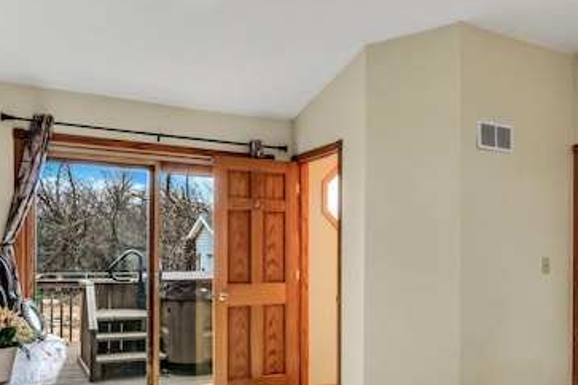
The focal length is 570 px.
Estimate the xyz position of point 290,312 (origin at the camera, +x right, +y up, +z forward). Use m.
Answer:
(0.02, -1.06, 5.06)

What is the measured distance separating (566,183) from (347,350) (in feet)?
7.19

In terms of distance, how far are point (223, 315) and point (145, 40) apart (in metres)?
2.22

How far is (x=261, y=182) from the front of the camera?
16.8 feet

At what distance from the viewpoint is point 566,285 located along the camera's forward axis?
4.30 m

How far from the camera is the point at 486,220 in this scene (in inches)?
156

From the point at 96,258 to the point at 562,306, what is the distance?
12.8 ft

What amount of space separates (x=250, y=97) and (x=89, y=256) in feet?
6.28

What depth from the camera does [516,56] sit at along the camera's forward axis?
167 inches

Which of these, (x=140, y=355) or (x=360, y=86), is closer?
(x=360, y=86)

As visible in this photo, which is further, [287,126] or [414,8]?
[287,126]

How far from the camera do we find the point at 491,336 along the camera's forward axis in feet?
12.8

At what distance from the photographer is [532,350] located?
13.4 ft

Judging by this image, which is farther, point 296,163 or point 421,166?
point 296,163

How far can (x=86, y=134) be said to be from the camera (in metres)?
4.72

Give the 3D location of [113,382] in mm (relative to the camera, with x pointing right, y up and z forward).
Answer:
(-1568, -1735, 5380)

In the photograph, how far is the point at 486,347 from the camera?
153 inches

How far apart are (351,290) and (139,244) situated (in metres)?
1.97

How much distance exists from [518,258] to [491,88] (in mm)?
1273

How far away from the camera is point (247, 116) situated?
525 centimetres

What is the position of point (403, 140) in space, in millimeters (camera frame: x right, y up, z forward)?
(822, 368, 4072)
